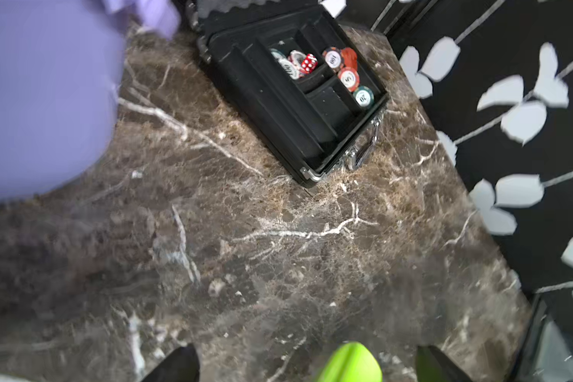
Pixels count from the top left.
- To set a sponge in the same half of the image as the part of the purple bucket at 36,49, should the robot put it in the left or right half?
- Left
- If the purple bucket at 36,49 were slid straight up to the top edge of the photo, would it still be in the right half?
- No
